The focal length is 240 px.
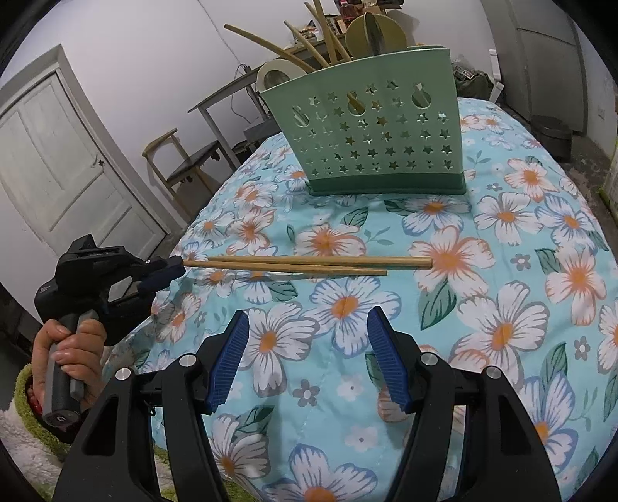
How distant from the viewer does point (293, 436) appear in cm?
11.2

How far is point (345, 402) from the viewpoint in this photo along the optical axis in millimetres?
118

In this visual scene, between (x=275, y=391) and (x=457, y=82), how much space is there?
2.031m

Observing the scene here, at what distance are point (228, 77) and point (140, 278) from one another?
2.552m

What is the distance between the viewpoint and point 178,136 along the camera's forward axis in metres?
1.532

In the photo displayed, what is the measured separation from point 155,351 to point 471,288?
29.8 cm

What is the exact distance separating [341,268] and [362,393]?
3.79 inches

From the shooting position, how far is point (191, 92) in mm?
1537

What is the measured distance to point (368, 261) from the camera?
177 mm

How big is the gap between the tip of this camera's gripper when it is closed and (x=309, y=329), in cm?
3.4

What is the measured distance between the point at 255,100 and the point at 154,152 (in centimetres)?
88.6

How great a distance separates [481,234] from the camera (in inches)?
5.95

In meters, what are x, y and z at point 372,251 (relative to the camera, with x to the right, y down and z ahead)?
(0.053, -0.004, 0.185)

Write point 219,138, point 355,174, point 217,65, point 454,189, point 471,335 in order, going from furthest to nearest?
point 217,65
point 219,138
point 355,174
point 454,189
point 471,335

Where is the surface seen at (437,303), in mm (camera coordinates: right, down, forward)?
(86, 31, 137)

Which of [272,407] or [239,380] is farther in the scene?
[239,380]

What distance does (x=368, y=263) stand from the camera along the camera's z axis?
6.98 inches

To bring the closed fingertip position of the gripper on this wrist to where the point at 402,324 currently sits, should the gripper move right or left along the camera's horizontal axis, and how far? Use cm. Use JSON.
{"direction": "right", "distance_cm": 6.1}

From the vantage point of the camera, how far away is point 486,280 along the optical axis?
0.128 metres

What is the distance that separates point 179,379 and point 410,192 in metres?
0.235

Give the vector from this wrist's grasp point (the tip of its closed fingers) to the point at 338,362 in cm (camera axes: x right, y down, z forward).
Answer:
(1.9, 3.1, 0.9)

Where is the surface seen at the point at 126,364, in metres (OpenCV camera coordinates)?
(-0.220, 0.133, 0.206)

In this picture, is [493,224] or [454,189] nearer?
[493,224]

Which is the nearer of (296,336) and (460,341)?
(460,341)

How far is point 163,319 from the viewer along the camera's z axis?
0.237 meters

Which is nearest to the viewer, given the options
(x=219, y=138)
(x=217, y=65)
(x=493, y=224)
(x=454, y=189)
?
(x=493, y=224)

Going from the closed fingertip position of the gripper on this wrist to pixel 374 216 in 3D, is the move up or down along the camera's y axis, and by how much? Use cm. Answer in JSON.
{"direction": "up", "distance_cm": 7.2}
